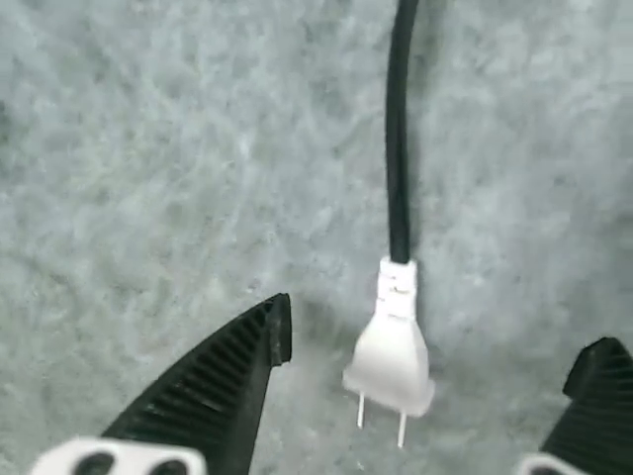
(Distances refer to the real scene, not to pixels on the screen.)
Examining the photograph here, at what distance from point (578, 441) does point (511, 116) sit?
63mm

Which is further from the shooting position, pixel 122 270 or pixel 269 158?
pixel 122 270

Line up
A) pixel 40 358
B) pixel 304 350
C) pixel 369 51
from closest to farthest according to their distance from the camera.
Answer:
pixel 369 51, pixel 304 350, pixel 40 358

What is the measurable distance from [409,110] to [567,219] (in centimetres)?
4.3

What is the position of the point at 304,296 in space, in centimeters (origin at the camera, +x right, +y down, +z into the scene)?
(-0.6, 1.7, 12.7)

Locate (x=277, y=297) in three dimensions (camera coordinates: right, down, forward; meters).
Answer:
(-0.013, 0.016, 0.117)

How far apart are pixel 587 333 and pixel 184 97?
0.378ft

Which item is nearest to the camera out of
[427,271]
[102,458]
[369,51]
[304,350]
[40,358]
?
[102,458]

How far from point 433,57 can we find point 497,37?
1.2 centimetres

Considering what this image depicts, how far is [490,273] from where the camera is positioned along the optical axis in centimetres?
11.3

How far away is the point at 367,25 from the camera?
0.091 meters

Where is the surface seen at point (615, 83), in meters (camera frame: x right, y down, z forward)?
(0.056, -0.030, 0.086)

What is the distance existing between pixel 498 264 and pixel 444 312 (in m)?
0.020

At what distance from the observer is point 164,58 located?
0.104m

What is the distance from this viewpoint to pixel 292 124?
105mm

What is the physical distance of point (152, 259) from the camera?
5.14 inches

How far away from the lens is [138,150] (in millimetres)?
116

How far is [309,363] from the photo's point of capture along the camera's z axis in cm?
13.8

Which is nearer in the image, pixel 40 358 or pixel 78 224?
pixel 78 224

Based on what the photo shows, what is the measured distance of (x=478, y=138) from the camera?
0.095 meters

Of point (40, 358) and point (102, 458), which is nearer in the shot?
point (102, 458)

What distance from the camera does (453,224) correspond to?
0.106m

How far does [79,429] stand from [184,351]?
70 mm
